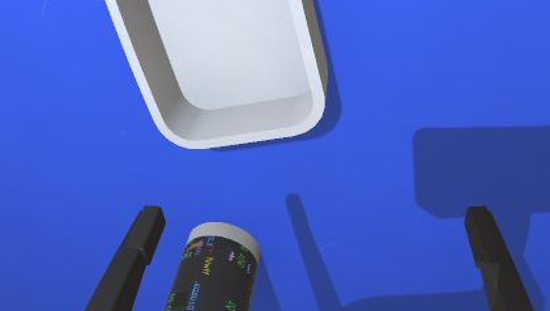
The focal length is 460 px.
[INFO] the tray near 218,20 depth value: 25.8 cm
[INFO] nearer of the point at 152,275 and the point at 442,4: the point at 442,4
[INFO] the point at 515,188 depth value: 30.8 cm
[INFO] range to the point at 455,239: 34.6 cm
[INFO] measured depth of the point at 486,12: 23.4 cm
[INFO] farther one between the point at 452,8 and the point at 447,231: the point at 447,231
